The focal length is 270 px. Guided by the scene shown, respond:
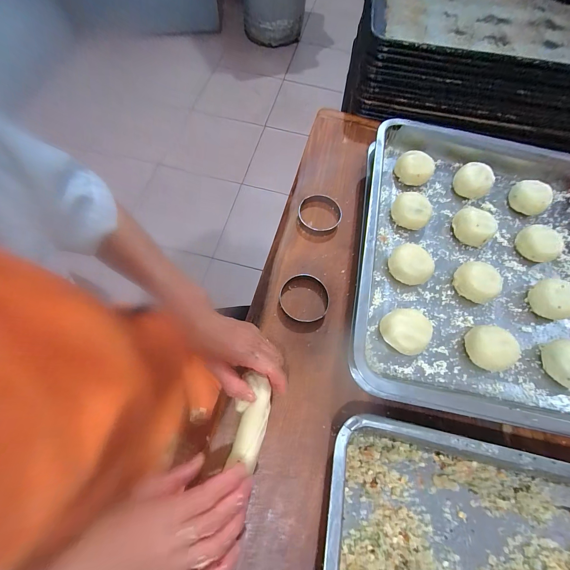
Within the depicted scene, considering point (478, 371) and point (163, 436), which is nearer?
point (478, 371)

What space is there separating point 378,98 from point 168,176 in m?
1.11

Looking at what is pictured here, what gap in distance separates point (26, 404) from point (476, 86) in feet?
2.28

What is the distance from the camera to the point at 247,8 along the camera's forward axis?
1.88 meters

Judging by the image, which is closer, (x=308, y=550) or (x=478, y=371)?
(x=308, y=550)

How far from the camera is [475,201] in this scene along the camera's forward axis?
422 mm

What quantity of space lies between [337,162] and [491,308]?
326mm

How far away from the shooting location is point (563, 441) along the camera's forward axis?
332 mm

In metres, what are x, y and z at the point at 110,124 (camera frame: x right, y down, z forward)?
(-0.781, -0.721, 1.228)

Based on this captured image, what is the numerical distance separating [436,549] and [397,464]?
80mm

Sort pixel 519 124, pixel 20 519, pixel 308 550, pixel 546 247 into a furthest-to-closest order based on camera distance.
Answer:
pixel 519 124 → pixel 546 247 → pixel 308 550 → pixel 20 519

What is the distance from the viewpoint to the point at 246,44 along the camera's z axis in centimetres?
207.8

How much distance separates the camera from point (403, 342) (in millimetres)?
307

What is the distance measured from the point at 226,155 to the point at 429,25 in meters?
1.06

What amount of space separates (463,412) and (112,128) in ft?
5.21

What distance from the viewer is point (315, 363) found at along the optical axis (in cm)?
34.8

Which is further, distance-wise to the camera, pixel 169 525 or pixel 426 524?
pixel 426 524

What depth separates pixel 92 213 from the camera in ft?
0.93

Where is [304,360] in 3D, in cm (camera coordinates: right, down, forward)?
(2.5, 9.6, 34.9)

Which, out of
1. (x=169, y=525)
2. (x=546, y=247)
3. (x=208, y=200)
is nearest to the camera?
(x=169, y=525)

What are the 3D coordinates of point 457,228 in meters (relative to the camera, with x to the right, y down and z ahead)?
(0.242, -0.079, 0.386)

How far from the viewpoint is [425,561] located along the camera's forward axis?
270 millimetres

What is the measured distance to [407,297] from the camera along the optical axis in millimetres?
354
